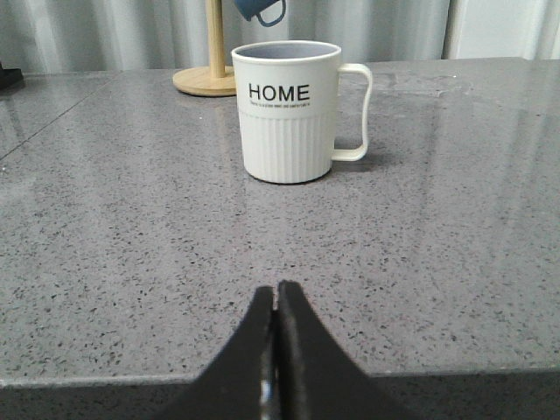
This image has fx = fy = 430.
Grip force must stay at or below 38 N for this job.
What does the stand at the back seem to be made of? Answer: Light wood
Out of the surface at (185,238) and the surface at (225,333), which one is the farther away? Answer: the surface at (185,238)
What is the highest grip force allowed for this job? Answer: The highest grip force allowed is 38 N.
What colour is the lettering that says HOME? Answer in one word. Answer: Black
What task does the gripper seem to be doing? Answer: Reaching for a mug
Work out how much farther the surface at (214,136) lies from the camera than the surface at (435,196) does. Answer: about 123 millimeters
how far is it the surface at (185,238) to the cup near (286,113) Answer: about 115 millimeters
For this image, determine the depth of the cup near (286,113). Answer: about 313 millimeters
